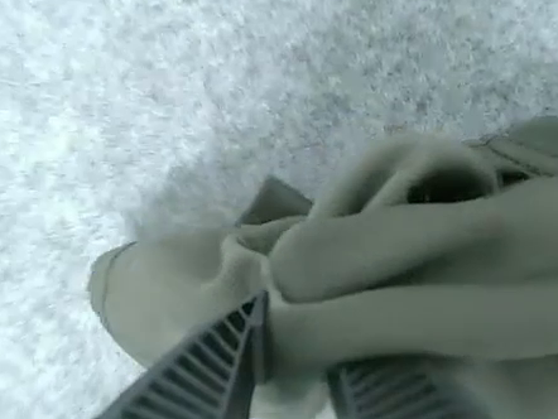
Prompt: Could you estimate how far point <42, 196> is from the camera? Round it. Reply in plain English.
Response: Estimated at 26 centimetres.

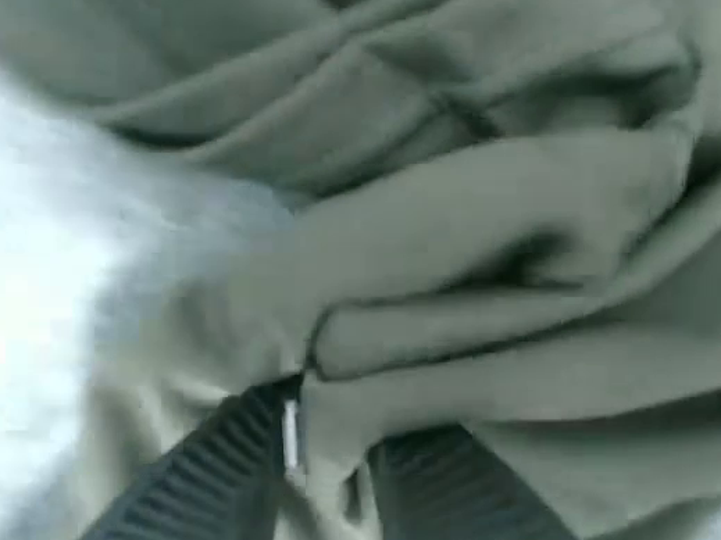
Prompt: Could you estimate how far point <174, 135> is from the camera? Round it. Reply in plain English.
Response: Estimated at 11 centimetres.

